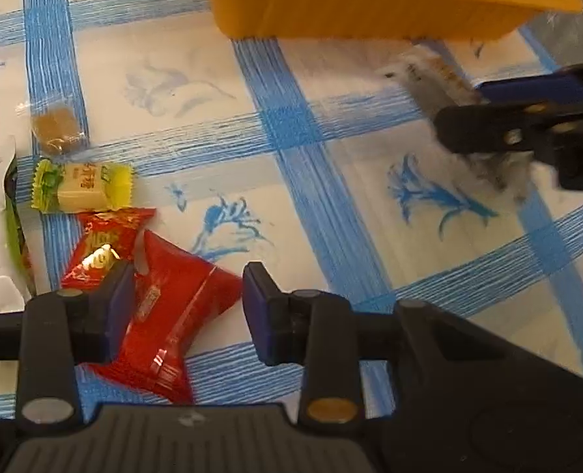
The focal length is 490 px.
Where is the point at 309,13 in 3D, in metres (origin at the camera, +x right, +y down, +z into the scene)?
(0.013, -0.121, 0.250)

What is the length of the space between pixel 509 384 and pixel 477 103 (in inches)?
6.08

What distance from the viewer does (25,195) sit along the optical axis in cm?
20.1

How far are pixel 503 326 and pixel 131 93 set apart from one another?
22.8cm

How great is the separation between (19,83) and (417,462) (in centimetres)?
25.8

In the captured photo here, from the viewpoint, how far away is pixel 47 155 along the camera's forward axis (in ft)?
0.688

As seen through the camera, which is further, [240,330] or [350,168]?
[350,168]

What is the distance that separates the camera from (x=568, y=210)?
10.69 inches

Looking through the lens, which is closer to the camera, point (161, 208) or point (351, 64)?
point (161, 208)

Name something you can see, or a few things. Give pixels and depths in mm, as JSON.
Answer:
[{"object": "yellow-green candy", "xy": [79, 185], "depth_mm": 194}, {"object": "red candy", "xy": [107, 243], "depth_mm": 183}, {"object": "small brown candy", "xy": [55, 130], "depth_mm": 208}, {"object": "tray", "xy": [332, 15], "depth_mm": 255}, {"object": "red snack packet", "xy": [170, 314], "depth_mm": 170}]

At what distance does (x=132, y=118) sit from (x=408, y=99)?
16.0 cm

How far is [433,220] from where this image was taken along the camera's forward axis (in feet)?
0.809

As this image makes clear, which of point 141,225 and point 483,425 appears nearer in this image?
point 483,425

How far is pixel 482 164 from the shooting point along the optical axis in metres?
0.193

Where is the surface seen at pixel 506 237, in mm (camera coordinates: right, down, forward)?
(120, 5, 252)

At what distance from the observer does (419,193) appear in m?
0.251

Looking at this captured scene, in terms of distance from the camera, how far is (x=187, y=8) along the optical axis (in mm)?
272

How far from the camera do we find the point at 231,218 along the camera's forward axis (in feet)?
0.728
